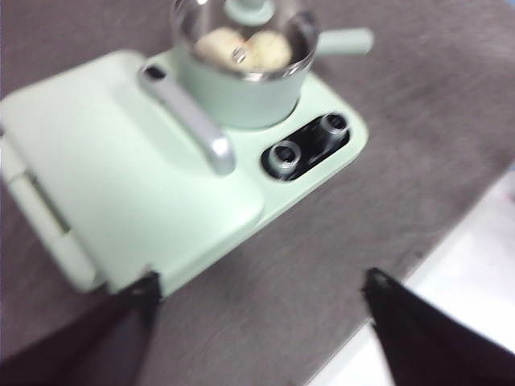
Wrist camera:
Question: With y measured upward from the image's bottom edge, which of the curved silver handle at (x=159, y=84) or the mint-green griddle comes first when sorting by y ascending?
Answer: the mint-green griddle

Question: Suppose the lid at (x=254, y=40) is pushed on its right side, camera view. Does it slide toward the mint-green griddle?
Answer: yes

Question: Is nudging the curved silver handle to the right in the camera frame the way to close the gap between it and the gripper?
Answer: yes

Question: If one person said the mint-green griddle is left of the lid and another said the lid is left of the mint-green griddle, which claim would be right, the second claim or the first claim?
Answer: the first claim

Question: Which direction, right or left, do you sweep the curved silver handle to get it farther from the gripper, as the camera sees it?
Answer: left

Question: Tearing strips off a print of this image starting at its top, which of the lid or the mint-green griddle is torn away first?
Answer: the lid

